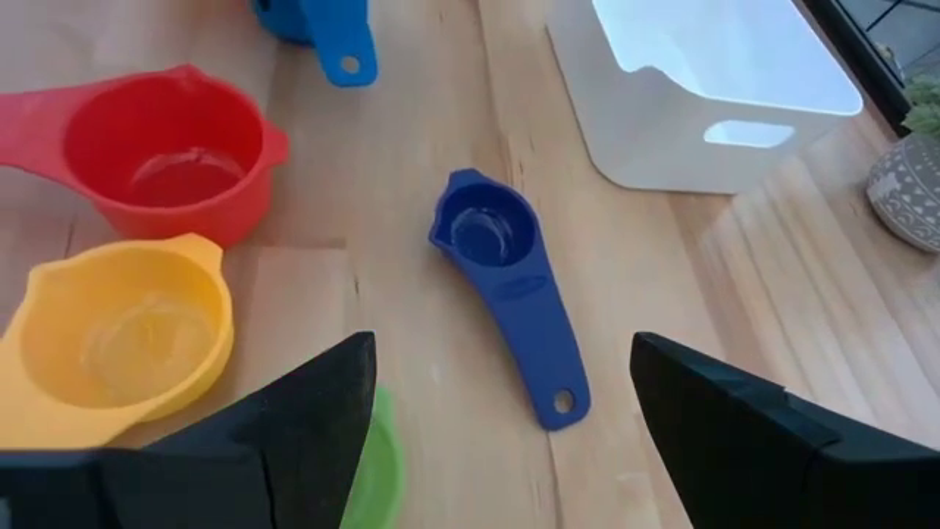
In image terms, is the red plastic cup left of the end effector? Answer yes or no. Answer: Yes.
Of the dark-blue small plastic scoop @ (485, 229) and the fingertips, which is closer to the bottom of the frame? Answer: The fingertips.
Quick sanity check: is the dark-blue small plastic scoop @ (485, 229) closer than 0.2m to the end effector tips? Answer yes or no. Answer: Yes.
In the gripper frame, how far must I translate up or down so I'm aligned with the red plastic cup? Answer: Up 0.033m.
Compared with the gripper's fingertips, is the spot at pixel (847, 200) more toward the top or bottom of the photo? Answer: Top.
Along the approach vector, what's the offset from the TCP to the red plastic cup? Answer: 0.134m.
